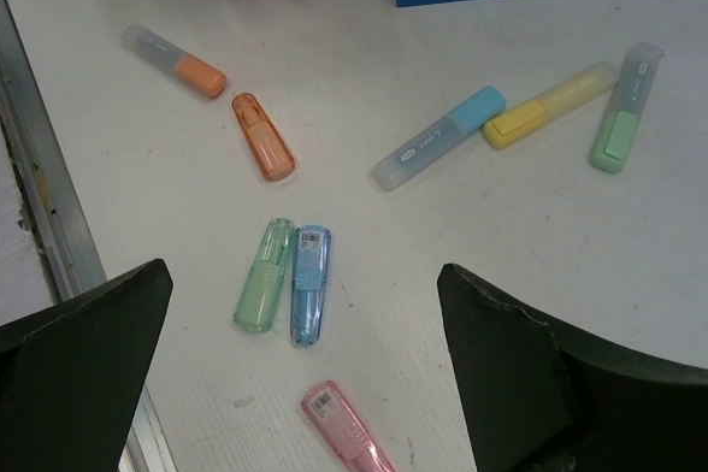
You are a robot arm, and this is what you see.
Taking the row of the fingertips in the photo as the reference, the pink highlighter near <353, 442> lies below it.
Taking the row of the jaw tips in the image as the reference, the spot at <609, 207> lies above it.
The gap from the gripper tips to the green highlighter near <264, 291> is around 18.9 cm.
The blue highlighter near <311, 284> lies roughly 18.4 cm from the fingertips.
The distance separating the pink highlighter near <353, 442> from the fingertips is 19.0 cm.
